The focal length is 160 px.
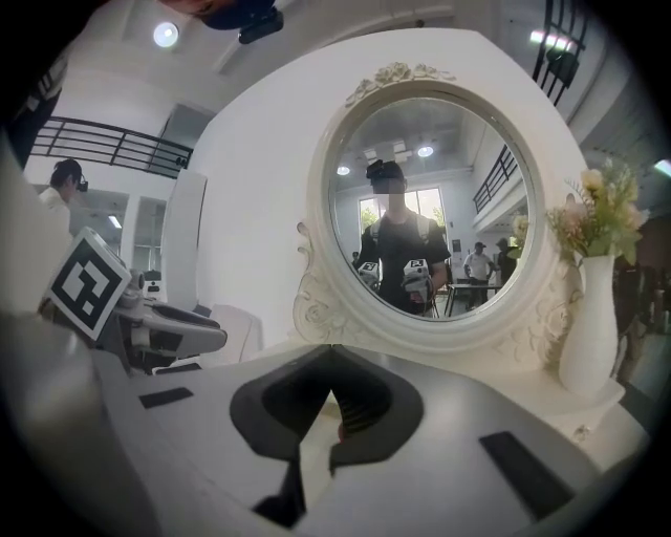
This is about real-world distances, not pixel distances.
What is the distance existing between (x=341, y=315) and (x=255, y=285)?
1.330 feet

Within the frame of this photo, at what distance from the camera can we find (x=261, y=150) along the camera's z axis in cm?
58.2

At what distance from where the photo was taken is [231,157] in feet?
2.60

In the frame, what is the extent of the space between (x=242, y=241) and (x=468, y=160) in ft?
2.62

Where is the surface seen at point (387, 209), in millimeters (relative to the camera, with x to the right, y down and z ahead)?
(112, -123, 320)

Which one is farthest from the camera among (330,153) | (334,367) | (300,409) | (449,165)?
(330,153)

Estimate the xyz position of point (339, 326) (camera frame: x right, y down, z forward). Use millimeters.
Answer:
(9, 136, 343)

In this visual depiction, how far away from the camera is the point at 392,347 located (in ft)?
0.93

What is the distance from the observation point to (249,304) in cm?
60.3

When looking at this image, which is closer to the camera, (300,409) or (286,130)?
(300,409)

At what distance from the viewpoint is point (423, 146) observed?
0.28m

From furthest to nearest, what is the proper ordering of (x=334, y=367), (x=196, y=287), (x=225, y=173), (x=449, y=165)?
(x=196, y=287)
(x=225, y=173)
(x=449, y=165)
(x=334, y=367)

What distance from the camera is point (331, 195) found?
36.9 centimetres

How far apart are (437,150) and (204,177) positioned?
5.408 feet

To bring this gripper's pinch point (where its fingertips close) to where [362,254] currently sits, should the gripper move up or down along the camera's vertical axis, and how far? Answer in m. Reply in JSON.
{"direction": "up", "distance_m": 0.079}

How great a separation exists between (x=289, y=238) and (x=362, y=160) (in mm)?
300

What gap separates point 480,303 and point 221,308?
3.269 feet

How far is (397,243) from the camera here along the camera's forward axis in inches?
12.15

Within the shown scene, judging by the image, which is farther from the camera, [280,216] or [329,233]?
[280,216]

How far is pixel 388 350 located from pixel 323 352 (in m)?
0.25

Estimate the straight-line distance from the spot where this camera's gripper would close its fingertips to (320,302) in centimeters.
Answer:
25.1

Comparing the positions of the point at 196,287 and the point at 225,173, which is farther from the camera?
the point at 196,287

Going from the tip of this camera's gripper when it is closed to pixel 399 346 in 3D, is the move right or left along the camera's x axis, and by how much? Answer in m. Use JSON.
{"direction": "right", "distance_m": 0.131}

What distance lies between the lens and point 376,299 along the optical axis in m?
0.31

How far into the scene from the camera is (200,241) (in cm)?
98.5

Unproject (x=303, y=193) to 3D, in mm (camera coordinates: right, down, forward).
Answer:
(-94, -217, 442)

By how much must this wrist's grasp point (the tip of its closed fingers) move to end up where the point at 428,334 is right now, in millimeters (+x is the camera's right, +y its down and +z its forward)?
(169, 65, 133)
